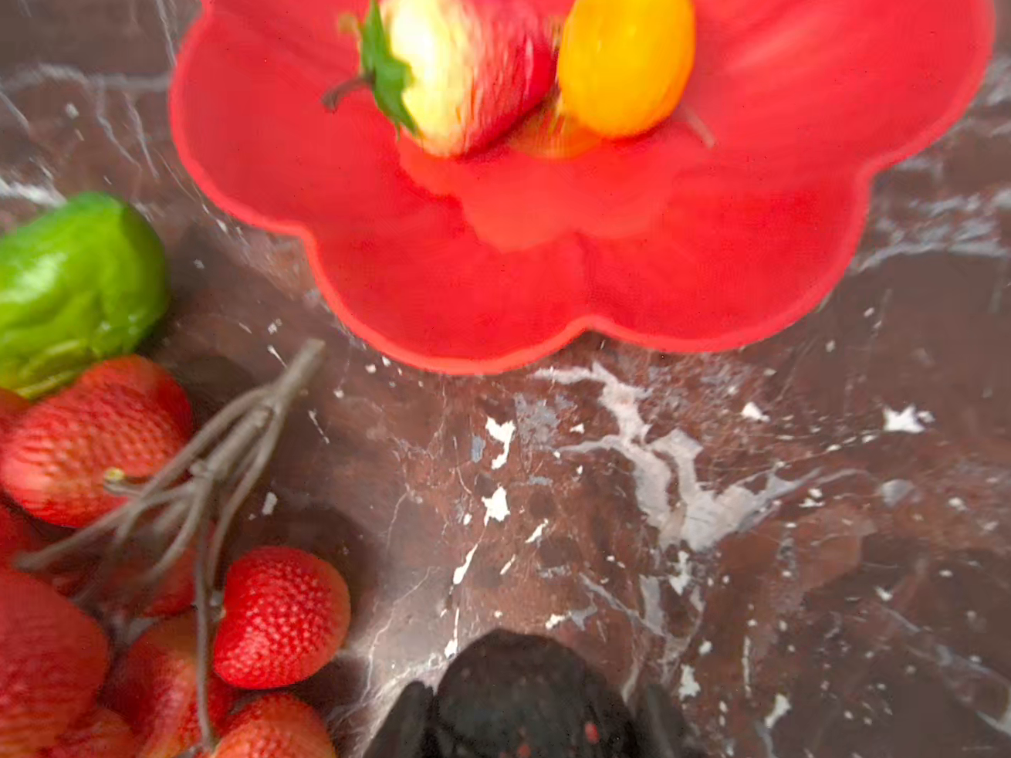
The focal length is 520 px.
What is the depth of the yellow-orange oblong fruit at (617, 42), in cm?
17.3
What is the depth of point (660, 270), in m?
0.179
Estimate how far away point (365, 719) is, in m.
0.174
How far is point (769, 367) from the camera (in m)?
0.187
